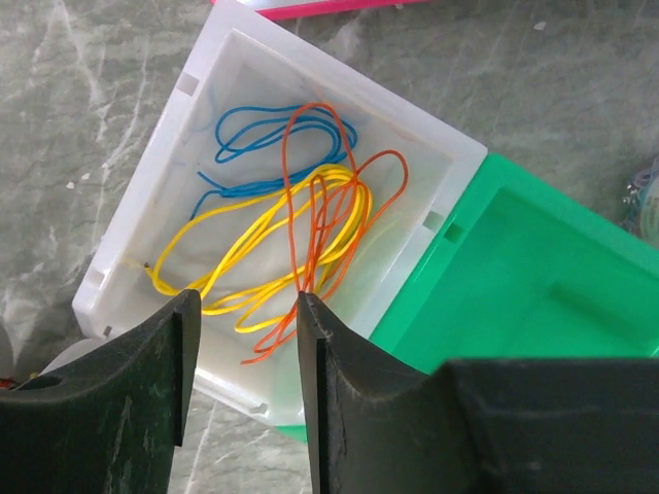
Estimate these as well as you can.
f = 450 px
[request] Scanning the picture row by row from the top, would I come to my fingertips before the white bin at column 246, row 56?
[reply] No.
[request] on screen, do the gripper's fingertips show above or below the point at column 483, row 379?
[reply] Above.
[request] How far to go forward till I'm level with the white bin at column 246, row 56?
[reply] 92 millimeters.
